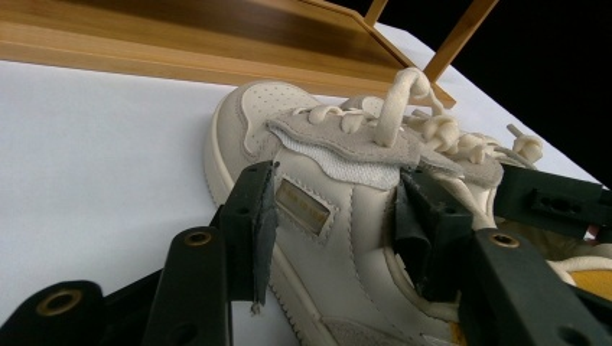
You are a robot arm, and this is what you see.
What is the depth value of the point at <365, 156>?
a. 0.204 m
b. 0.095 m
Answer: b
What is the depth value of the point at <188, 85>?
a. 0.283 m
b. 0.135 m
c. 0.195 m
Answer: c
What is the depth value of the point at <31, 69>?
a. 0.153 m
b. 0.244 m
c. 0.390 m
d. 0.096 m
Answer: a
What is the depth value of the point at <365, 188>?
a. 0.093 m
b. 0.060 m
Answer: a
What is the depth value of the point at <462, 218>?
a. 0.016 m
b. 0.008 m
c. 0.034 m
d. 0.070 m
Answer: d
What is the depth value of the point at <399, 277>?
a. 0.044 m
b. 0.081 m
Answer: b
